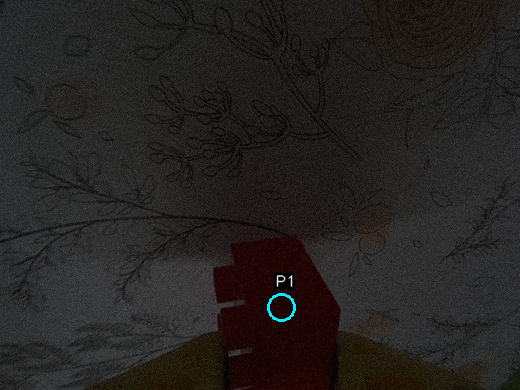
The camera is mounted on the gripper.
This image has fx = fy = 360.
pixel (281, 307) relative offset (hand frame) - 0.0 cm right / 2.0 cm up / 0.6 cm back
